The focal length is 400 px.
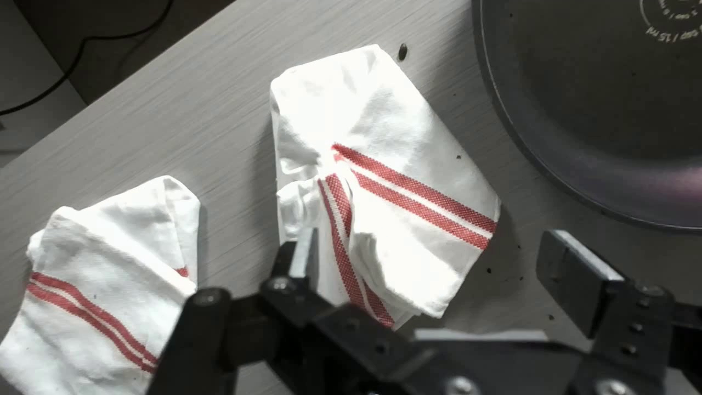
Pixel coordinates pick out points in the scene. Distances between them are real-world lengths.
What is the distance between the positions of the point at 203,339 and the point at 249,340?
0.072 ft

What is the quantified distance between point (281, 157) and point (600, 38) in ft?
0.824

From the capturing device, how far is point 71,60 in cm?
120.8

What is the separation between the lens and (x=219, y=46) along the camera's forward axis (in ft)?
1.047

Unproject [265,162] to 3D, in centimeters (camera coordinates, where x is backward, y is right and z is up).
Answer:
(-33.7, -7.2, 3.0)

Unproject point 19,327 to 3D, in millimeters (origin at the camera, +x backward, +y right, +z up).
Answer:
(-372, -307, -120)

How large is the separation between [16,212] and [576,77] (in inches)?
19.17

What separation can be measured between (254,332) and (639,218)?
28.1cm

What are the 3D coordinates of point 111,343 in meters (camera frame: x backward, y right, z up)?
(-0.358, -0.214, -0.129)

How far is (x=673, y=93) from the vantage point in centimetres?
29.9

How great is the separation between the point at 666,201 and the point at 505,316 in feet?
0.495

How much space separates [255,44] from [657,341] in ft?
1.016

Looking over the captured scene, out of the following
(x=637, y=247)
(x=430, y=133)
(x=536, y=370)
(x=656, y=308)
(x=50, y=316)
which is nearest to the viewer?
(x=536, y=370)

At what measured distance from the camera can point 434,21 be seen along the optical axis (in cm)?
30.5

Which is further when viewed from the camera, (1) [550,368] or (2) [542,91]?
(2) [542,91]

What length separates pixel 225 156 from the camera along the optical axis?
0.338 metres

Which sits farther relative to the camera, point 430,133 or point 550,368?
point 430,133

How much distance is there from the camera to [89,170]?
0.350 meters

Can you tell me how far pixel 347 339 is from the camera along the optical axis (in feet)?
0.283

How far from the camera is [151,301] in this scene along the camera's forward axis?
345 mm

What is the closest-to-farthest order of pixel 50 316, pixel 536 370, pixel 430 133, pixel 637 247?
pixel 536 370, pixel 430 133, pixel 637 247, pixel 50 316

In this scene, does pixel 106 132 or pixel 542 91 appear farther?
pixel 106 132

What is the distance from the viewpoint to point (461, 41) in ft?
1.007
